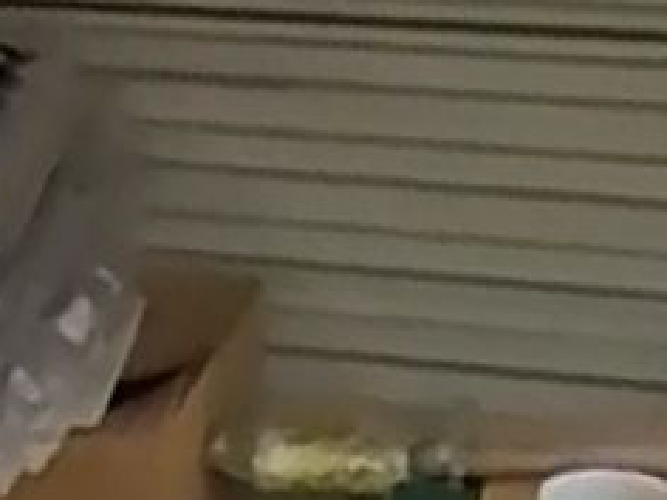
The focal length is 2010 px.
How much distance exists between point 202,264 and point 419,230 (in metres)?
0.177

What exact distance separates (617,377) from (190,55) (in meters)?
0.416

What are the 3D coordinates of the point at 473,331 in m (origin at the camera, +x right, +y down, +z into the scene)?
(0.109, 0.065, 1.608)

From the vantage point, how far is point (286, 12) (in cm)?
153.9

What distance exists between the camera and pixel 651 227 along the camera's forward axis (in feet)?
5.051

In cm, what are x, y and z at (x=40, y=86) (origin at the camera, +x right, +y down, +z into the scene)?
(-22.0, -12.4, 150.5)

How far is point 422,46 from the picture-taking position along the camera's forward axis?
1543 mm

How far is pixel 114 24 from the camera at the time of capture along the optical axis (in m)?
1.563

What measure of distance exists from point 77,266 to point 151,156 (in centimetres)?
16.5

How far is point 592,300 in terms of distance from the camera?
1568 mm

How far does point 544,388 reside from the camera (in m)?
1.613

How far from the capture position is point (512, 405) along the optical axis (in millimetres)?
1649

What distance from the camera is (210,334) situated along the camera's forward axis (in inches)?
63.54

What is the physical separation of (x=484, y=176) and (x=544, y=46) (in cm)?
10.8

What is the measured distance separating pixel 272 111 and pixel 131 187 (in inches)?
4.95

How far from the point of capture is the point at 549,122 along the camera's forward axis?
5.012ft

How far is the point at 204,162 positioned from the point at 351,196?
4.82 inches

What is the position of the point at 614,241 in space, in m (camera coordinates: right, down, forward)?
(0.209, -0.006, 1.545)
